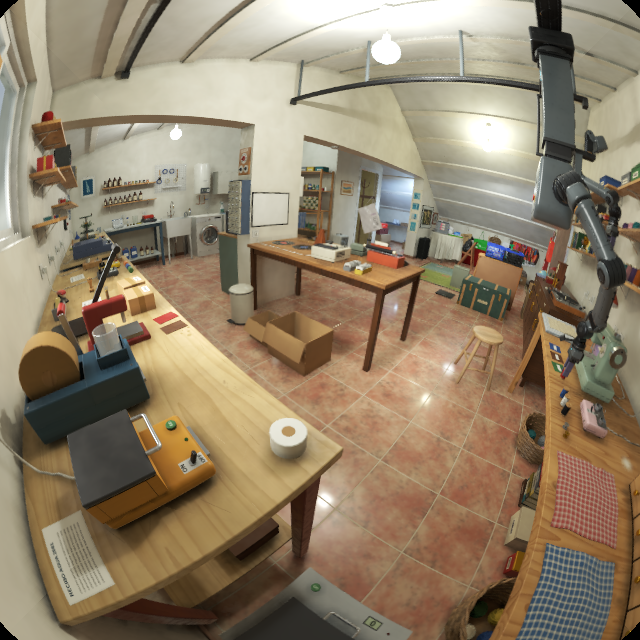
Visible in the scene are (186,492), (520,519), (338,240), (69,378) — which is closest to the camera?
(186,492)

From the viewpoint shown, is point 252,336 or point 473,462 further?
point 252,336

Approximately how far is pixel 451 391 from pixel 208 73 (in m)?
3.498

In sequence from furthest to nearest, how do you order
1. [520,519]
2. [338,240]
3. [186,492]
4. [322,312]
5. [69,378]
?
[338,240] > [322,312] > [520,519] > [69,378] > [186,492]

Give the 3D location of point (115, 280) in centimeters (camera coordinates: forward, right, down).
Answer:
(118.0, -115.8, -22.4)

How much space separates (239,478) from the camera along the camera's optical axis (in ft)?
1.244

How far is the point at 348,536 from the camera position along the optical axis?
0.934 meters

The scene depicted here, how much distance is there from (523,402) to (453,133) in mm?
4702

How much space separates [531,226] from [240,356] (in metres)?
6.928

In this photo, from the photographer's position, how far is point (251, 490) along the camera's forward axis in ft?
1.188

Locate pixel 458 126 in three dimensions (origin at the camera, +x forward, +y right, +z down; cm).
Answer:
(344.2, 250.9, -350.5)

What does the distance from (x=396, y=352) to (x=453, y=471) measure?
50.89 inches

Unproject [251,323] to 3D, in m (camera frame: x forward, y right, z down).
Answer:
(2.326, -0.614, 0.031)

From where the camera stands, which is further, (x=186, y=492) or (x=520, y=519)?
(x=520, y=519)

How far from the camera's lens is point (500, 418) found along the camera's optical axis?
1614mm

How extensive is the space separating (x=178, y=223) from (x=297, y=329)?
3.736 meters

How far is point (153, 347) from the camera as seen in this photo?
68.5cm

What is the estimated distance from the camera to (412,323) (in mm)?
2975

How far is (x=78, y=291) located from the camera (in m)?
1.020

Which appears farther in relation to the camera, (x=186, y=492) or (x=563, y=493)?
(x=563, y=493)

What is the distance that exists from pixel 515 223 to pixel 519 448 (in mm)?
6158

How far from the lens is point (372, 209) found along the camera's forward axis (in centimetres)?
503.1

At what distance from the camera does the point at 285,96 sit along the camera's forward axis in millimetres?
2166
